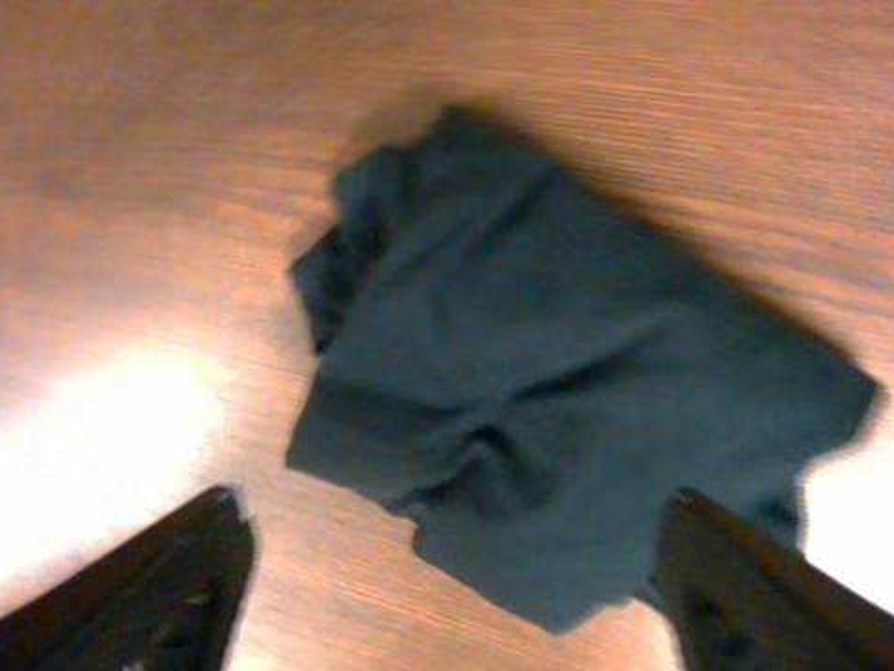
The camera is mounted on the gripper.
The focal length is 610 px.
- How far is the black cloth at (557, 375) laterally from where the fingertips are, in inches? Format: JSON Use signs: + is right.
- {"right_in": 1.5}
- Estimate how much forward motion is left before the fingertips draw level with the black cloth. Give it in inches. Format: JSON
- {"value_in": 4.8}
